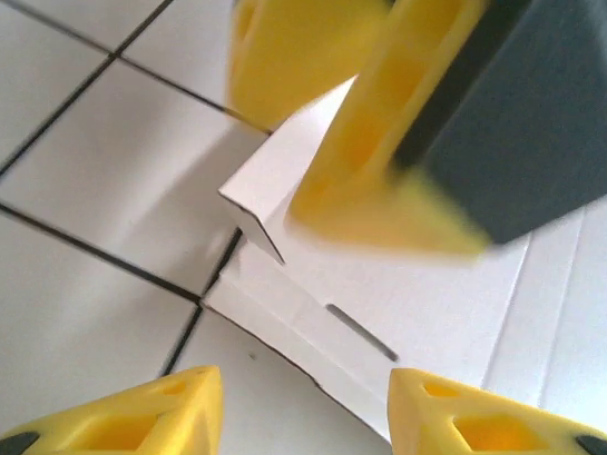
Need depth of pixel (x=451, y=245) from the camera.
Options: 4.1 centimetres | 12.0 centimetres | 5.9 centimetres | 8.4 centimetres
8.4 centimetres
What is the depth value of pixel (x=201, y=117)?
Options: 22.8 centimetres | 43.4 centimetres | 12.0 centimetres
22.8 centimetres
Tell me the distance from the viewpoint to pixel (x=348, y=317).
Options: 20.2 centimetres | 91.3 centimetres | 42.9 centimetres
20.2 centimetres
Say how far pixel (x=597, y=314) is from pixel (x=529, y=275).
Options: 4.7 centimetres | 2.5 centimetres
4.7 centimetres
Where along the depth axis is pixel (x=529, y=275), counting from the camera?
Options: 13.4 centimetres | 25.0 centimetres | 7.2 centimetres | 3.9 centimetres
25.0 centimetres
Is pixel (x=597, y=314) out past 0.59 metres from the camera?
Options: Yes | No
No
